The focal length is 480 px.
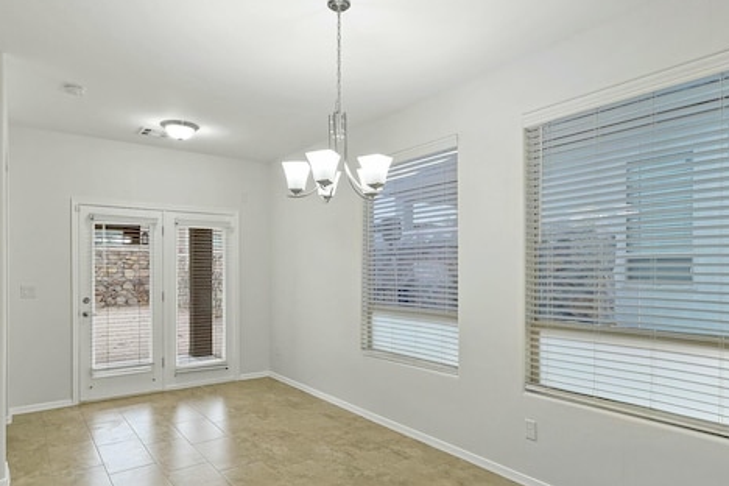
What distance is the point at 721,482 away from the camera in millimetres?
2216

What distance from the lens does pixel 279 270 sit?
20.1ft

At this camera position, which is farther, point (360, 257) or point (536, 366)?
point (360, 257)

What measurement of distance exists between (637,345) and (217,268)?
474cm

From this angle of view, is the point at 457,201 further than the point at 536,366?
Yes

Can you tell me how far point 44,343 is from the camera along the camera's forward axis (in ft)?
15.9

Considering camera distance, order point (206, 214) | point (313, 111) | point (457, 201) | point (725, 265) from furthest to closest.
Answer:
point (206, 214) > point (313, 111) > point (457, 201) > point (725, 265)

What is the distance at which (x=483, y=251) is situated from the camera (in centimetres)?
345

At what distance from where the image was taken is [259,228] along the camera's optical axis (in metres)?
6.31

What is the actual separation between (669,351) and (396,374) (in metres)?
2.23

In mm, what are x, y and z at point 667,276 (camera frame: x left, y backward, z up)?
(-1584, -2520, -178)

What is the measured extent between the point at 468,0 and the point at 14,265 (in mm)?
4765

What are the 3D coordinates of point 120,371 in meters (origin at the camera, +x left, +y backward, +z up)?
(2.69, -5.25, -1.42)

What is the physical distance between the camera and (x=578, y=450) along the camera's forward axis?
110 inches

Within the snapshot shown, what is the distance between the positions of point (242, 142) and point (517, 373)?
3.84 m

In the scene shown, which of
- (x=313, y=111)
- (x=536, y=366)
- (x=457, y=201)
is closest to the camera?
(x=536, y=366)

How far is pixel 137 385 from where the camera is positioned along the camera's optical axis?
211 inches

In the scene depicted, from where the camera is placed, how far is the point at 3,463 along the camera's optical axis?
303cm

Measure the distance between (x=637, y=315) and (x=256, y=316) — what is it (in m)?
4.64

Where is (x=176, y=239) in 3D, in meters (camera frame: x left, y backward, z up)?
(2.22, -5.70, 0.04)

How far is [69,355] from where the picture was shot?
4960 mm

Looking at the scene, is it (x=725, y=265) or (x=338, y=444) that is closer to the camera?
(x=725, y=265)

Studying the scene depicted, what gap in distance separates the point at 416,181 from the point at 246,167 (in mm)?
2906
